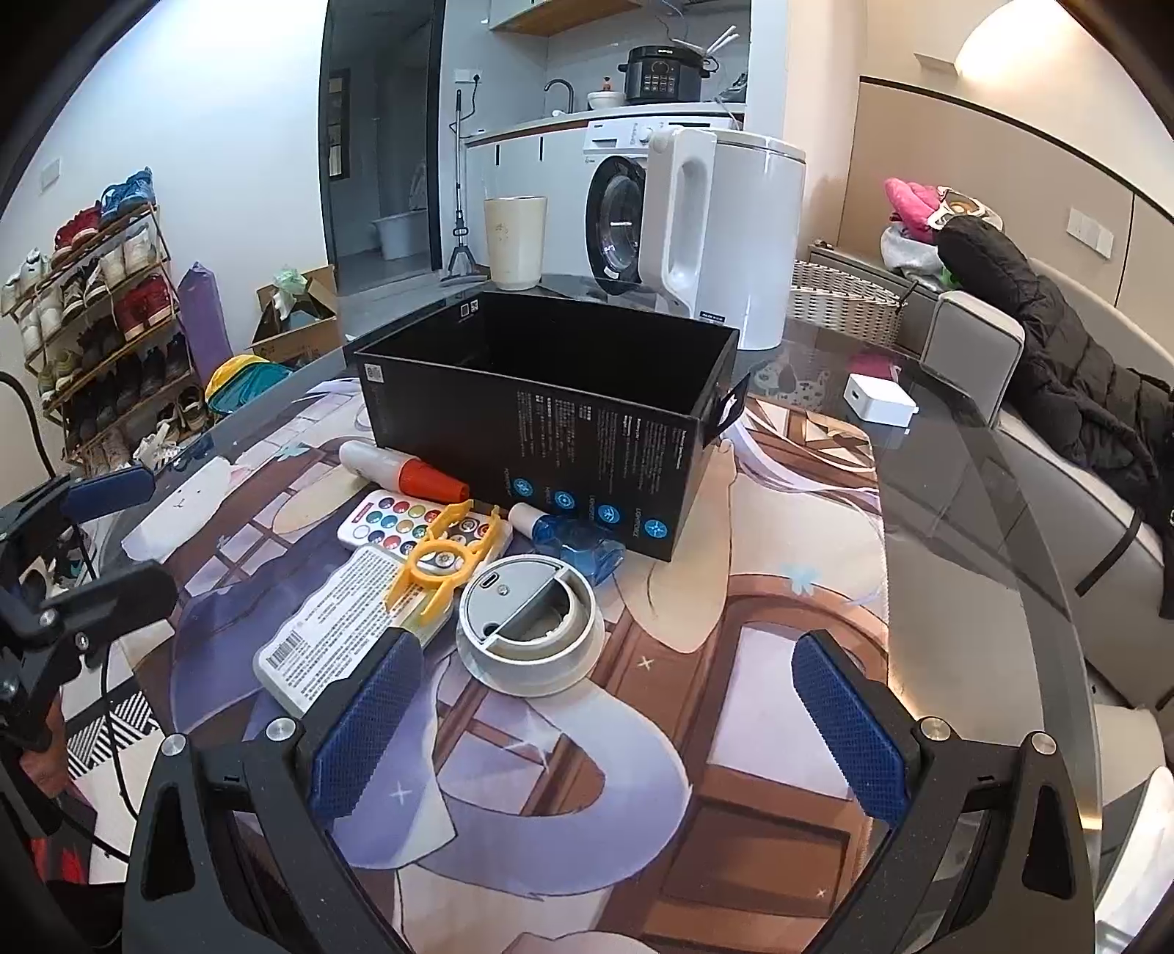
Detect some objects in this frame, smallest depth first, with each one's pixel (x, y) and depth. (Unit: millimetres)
- white round plastic device: [530, 625], 154 mm
- black cardboard box: [610, 416], 164 mm
- yellow plastic part: [472, 555], 172 mm
- small blue bottle: [586, 547], 182 mm
- white remote control: [396, 522], 200 mm
- small white box: [874, 400], 315 mm
- white electric kettle: [722, 208], 333 mm
- beige cup: [515, 227], 480 mm
- white washing machine: [590, 171], 1313 mm

